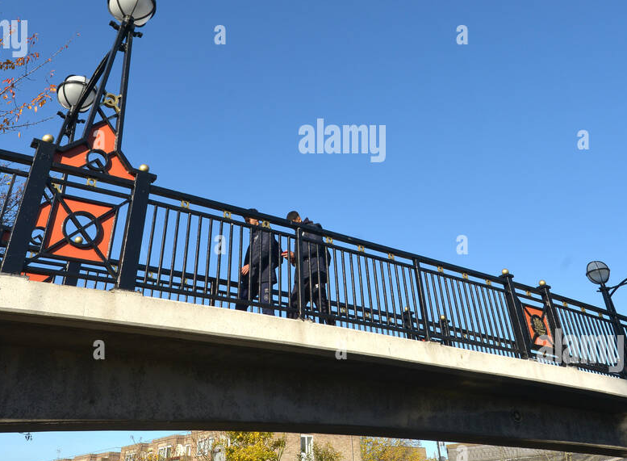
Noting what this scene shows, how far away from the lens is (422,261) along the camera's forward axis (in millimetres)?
8319

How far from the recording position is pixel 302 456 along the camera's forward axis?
4387 centimetres

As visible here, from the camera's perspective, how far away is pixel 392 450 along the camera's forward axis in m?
58.7

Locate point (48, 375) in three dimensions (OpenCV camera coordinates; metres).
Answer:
(-2.49, 1.34, 5.46)

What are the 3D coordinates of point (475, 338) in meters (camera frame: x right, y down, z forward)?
(2.47, 1.62, 8.36)

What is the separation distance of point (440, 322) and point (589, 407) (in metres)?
4.04

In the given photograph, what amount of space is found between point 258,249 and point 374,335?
185 cm

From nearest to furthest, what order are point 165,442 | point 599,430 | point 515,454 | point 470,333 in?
1. point 470,333
2. point 599,430
3. point 515,454
4. point 165,442

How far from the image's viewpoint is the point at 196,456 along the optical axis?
4992 centimetres

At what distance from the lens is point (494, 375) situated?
7765 millimetres

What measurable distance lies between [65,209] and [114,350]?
1518mm

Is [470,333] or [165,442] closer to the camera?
[470,333]

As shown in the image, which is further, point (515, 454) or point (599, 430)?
point (515, 454)

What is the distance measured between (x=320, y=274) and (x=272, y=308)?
83 centimetres

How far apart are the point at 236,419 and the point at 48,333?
2284 mm

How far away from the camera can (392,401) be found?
304 inches

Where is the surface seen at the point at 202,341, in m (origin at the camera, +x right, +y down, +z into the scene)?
(-1.11, 1.10, 5.71)

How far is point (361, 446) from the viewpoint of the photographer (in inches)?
2106

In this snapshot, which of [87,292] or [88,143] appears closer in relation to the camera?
[87,292]

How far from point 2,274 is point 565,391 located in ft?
26.4

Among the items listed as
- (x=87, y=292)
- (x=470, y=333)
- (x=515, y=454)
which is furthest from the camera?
(x=515, y=454)

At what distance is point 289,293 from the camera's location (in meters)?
6.92

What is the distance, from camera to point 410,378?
25.1 feet
